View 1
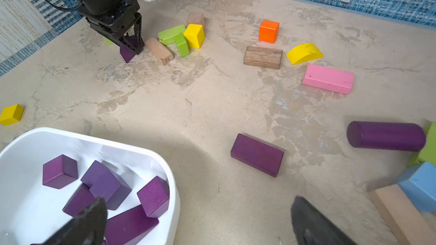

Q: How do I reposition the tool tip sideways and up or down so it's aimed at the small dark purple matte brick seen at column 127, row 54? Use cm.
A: 15.1 centimetres left, then 0.2 centimetres up
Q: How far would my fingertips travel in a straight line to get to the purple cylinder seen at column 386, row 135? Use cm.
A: 23.6 centimetres
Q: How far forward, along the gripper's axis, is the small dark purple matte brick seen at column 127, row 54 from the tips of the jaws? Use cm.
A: 32.1 centimetres
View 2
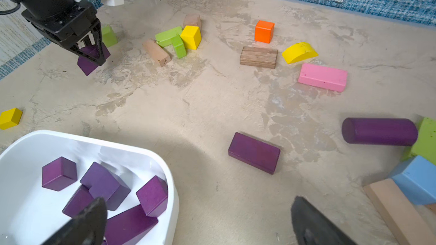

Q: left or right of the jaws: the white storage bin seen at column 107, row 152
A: Left
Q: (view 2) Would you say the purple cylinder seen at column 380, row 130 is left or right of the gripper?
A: Right
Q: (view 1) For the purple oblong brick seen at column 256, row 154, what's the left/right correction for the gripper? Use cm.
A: 7.0 centimetres right
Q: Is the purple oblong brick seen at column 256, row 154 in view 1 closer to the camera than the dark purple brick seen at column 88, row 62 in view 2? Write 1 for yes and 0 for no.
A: 1
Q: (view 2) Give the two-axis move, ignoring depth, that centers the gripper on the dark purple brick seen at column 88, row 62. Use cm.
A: 20.0 centimetres left, then 0.1 centimetres up
